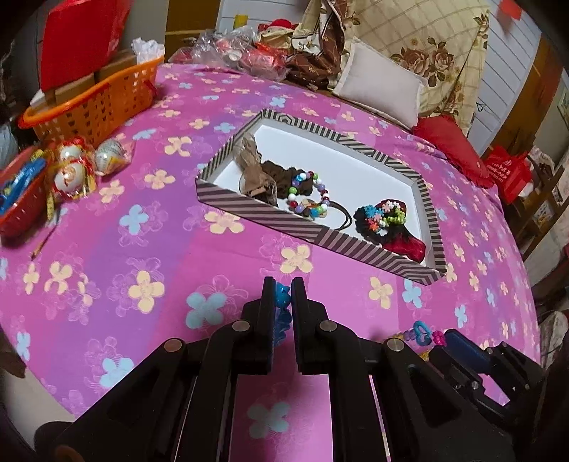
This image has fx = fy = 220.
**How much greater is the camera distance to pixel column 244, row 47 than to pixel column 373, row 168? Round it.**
roughly 10 inches

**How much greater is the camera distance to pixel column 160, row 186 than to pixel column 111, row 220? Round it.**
roughly 2 inches

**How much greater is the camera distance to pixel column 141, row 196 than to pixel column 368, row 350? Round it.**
roughly 7 inches

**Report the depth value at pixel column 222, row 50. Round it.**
roughly 24 inches

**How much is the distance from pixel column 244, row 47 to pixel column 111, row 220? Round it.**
roughly 34 inches

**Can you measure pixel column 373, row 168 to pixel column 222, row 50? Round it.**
roughly 30 inches

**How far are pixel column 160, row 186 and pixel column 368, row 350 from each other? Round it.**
roughly 11 inches

